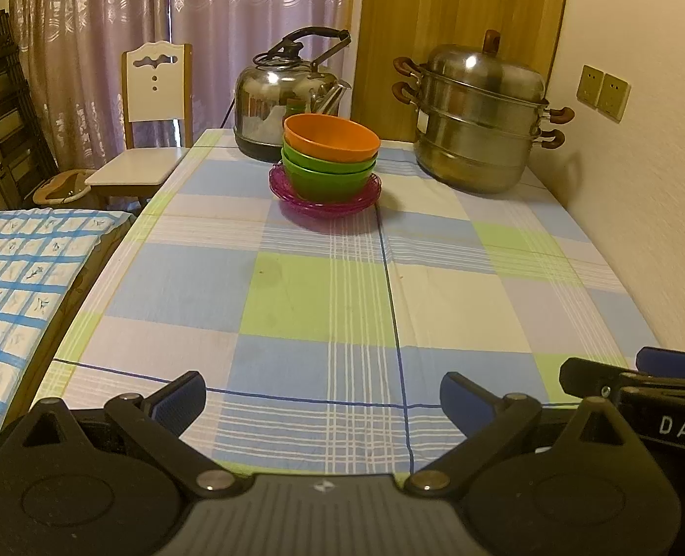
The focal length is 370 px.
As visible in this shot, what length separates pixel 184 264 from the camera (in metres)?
0.468

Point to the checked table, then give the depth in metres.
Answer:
(323, 294), 0.457 metres

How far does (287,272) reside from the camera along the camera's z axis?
48.0 cm

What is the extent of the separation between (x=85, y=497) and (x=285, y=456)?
279mm

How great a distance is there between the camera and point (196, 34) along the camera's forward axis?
1.350 meters

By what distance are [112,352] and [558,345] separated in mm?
552

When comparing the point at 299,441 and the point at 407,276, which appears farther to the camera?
the point at 407,276

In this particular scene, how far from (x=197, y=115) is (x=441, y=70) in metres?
1.421

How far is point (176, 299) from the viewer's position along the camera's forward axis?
41.8cm

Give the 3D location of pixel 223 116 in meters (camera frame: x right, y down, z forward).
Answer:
(-0.584, -0.811, 1.632)

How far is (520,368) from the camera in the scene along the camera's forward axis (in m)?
0.393

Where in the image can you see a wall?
(651,147)

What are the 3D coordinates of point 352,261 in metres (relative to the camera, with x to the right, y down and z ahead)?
(0.015, -0.024, 0.517)

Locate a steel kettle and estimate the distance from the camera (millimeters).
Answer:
(291,100), 658 millimeters

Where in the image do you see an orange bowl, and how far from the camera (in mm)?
(331, 134), 593 mm

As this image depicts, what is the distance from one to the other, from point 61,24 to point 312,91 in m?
1.814

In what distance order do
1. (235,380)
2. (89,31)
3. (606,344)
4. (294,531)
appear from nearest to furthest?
(294,531) → (235,380) → (606,344) → (89,31)

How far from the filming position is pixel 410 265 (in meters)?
0.519

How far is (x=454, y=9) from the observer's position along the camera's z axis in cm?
66.8

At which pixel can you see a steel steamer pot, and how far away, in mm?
[477,122], 624 mm

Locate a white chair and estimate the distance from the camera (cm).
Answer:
(151, 122), 157.5 cm

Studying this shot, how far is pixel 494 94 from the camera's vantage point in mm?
579

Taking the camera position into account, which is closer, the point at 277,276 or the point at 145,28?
the point at 277,276
